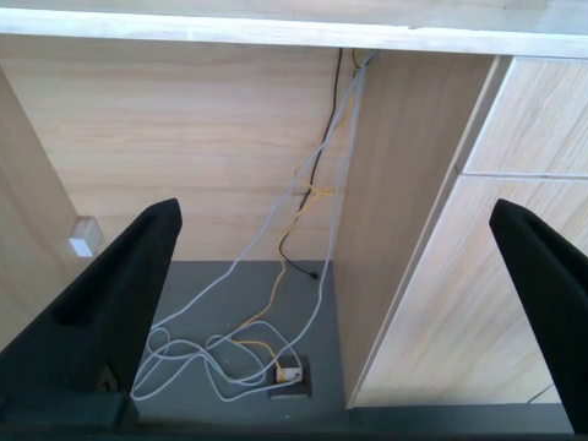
> Is the surface at [347, 30] more distant from the camera than 45 cm? True or false?
False
> How far does the surface at [218, 237] lie from the point of view of this shot? Give it in cm. Number only.
131.5
> So how far away from us is the surface at [534, 63] in this picture? Give it in cm. Number only.
31.4
> Give the 3D distance separating the surface at [556, 101] and the surface at [415, 142]. Give it in cm. Number only.
23.3
> Which one is more in the foreground, the surface at [213, 374] or the surface at [415, 142]?
surface at [415, 142]
> Estimate the distance from the camera to the surface at [576, 190]. Give it in cm. Number only.
42.2
